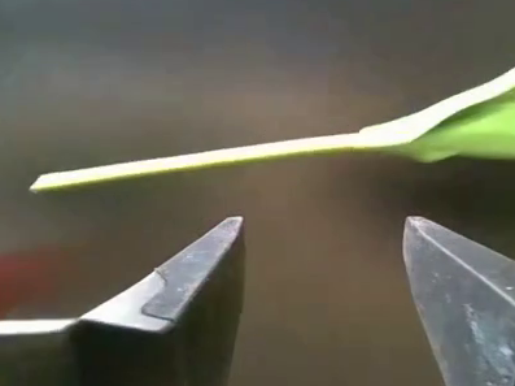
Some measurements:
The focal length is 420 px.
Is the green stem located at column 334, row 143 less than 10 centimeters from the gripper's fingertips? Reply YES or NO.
YES

